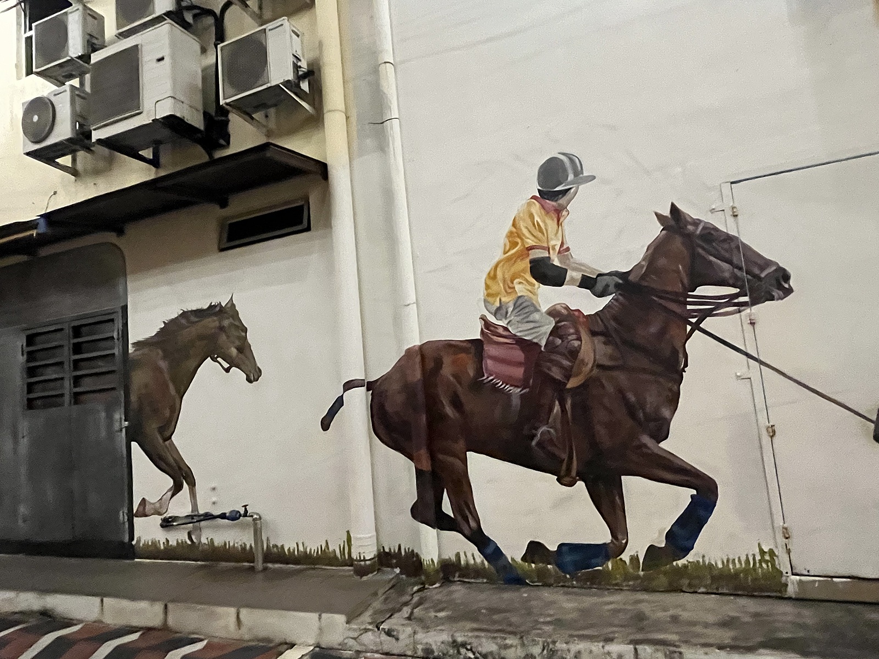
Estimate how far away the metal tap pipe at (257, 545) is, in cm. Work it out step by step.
Endpoints: (255, 512), (260, 571)
Physical span ~ 39.2 cm
Span in the image = sqrt((260 - 255)**2 + (571 - 512)**2) = 59 px
Focal length ~ 590 px
Distance from the camera = focal length * physical span / span in the image = 590 * 39.2 / 59 = 392.0 cm
